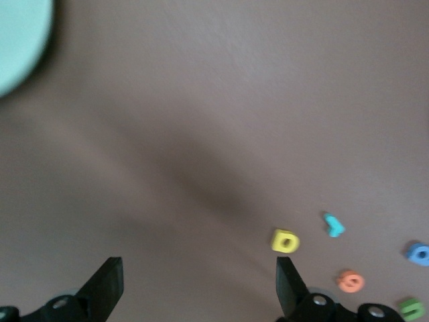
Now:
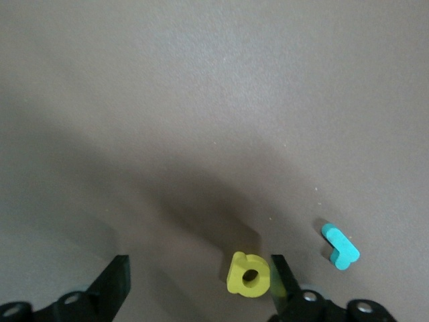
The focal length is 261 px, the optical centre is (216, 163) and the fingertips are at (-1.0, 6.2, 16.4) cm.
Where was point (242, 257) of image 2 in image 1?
[280, 231]
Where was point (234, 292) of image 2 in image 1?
[276, 250]
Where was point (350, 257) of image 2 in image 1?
[340, 231]
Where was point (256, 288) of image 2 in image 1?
[289, 248]
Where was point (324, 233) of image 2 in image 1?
[324, 218]
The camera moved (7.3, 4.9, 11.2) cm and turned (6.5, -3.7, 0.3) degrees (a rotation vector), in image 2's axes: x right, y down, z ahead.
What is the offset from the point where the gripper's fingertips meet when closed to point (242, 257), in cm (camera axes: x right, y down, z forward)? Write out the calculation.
Same point in image 1: (280, 231)
Lens distortion: small
With the camera's turn undone = (280, 231) rotated by (-6.5, 3.7, -0.3) degrees = (301, 265)
Parallax in x = 301 - 242 = 59 px
Pixels from centre = 301 - 216 = 85 px
Depth = (focal length × move right - pixels from centre × move ahead) / parallax = (261 × 7.3 - 85 × 11.2) / 59 = (1905.3 - 952) / 59 = 953.3 / 59 = 16.2 cm
Right of the camera = (x - centre x) × depth / focal length = (242 - 216) × 16.2 / 261 = 1.6 cm
Down from the camera = (y - centre y) × depth / focal length = (257 - 163) × 16.2 / 261 = 5.8 cm
Offset = (right, down, depth) - fingertips = (1.6, 5.8, 16.2) - (-1.0, 6.2, 16.4) = (2.6, -0.4, -0.2) cm
Between the fingers? maybe
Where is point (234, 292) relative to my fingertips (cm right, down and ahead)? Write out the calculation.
Same point in image 1: (276, 250)
Lens distortion: small
With the camera's turn undone = (276, 250) rotated by (-6.5, 3.7, -0.3) degrees = (298, 286)
Parallax in x = 298 - 234 = 64 px
Pixels from centre = 298 - 216 = 82 px
Depth = (focal length × move right - pixels from centre × move ahead) / parallax = (261 × 7.3 - 82 × 11.2) / 64 = (1905.3 - 918.4) / 64 = 986.9 / 64 = 15.4 cm
Right of the camera = (x - centre x) × depth / focal length = (234 - 216) × 15.4 / 261 = 1.1 cm
Down from the camera = (y - centre y) × depth / focal length = (292 - 163) × 15.4 / 261 = 7.6 cm
Offset = (right, down, depth) - fingertips = (1.1, 7.6, 15.4) - (-1.0, 6.2, 16.4) = (2.1, 1.4, -1.0) cm
Between the fingers? maybe
